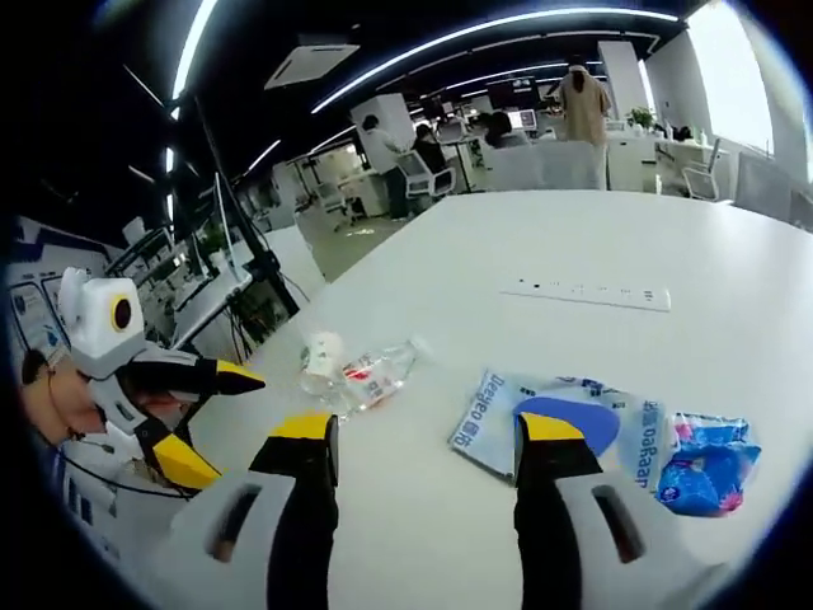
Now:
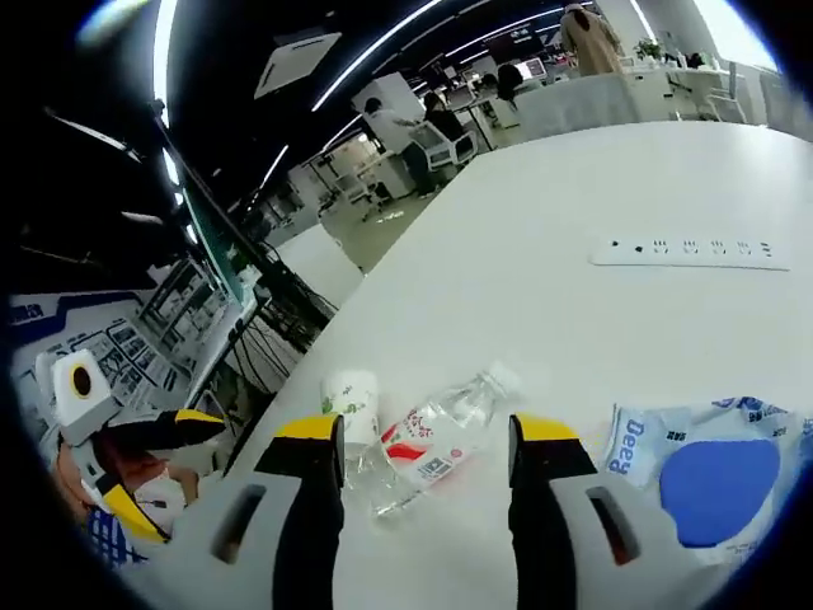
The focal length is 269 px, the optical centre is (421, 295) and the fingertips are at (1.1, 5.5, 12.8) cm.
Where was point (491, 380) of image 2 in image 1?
[415, 345]
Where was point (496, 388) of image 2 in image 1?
[417, 351]
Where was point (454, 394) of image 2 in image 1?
[389, 350]
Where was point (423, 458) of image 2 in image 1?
[367, 379]
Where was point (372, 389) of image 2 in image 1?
[338, 346]
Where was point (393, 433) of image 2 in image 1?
[350, 365]
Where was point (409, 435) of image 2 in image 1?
[360, 365]
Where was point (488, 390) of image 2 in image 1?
[411, 348]
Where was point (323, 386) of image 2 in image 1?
[304, 340]
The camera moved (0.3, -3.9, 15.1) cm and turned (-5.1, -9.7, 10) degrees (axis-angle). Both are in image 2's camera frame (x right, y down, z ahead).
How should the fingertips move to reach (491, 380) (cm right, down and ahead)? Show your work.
Match in image 1: (415, 345)
Lens distortion: too large to triangulate
Depth by eye ≈ 19.5 cm
Right of the camera ≈ 5.4 cm
Down from the camera ≈ 6.6 cm
From the fingertips = (right, down, depth) - fingertips = (5.4, 6.6, 19.5) - (1.1, 5.5, 12.8) = (4.3, 1.1, 6.7) cm
Between the fingers? no
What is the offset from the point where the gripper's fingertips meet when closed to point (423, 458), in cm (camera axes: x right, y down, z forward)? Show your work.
Match in image 1: (367, 379)
Lens distortion: too large to triangulate
Depth by eye ≈ 16.7 cm
Right of the camera ≈ 0.2 cm
Down from the camera ≈ 11.6 cm
From the fingertips = (right, down, depth) - fingertips = (0.2, 11.6, 16.7) - (1.1, 5.5, 12.8) = (-0.9, 6.1, 3.9) cm
Between the fingers? no
